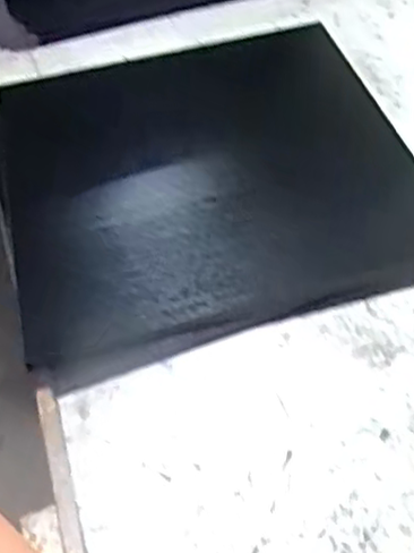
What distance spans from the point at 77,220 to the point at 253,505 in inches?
12.49

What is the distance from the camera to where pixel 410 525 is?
0.492 meters

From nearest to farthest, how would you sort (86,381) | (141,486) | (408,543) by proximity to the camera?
1. (408,543)
2. (141,486)
3. (86,381)

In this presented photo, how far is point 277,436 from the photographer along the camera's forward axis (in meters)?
0.550

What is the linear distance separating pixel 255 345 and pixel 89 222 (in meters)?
0.199

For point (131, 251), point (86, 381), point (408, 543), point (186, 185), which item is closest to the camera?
point (408, 543)

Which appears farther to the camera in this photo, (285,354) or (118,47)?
(118,47)

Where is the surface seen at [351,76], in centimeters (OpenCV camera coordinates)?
(15.4, -21.3, 86.7)

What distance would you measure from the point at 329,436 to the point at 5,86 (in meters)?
0.608

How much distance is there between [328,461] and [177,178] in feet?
1.092

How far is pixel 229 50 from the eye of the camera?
1.018 metres

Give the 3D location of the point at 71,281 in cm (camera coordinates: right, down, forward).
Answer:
(-10.6, 0.4, 65.5)

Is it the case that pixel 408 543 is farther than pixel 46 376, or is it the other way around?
pixel 46 376

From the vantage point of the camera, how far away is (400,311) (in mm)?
628

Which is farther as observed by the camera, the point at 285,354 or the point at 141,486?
the point at 285,354

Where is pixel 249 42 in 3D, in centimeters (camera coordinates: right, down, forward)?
(5.3, -28.8, 101.6)

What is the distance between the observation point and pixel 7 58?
100.5 centimetres

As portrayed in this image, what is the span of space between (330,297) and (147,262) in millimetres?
149

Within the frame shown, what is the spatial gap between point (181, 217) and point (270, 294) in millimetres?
118

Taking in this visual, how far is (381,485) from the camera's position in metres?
0.514

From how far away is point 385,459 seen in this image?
0.528m

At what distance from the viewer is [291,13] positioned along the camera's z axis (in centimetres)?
103.0

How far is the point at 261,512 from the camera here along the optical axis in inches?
20.22
